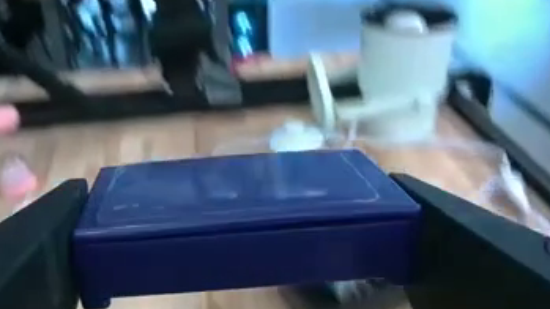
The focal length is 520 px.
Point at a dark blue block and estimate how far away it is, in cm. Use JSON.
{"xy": [249, 224], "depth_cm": 8.9}
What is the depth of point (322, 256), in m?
0.091
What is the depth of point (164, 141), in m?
0.680
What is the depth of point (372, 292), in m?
0.393
